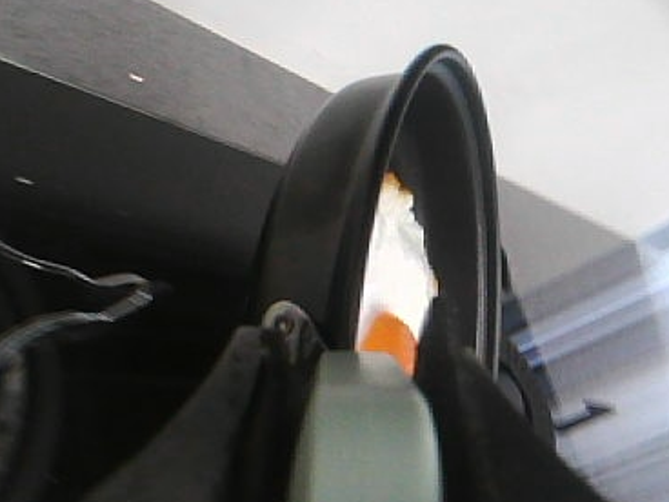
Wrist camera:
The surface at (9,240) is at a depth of 15.8 inches.
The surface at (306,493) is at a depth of 3.5 inches.
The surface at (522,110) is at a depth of 32.0 inches.
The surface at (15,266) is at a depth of 15.4 inches.
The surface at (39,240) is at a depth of 16.3 inches.
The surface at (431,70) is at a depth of 8.8 inches.
